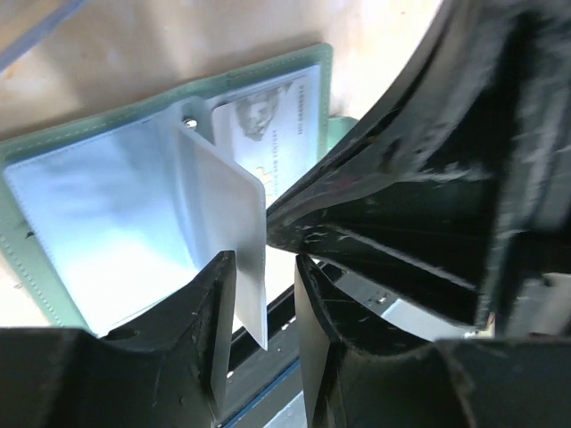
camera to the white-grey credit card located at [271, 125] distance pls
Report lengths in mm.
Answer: 177 mm
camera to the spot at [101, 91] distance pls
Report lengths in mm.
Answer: 130 mm
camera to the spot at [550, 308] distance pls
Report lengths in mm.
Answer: 79 mm
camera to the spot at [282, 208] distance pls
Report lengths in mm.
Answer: 133 mm
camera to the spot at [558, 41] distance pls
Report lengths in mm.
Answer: 46 mm
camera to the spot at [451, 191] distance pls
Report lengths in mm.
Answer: 95 mm
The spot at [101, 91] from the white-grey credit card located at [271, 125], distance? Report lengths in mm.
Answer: 74 mm
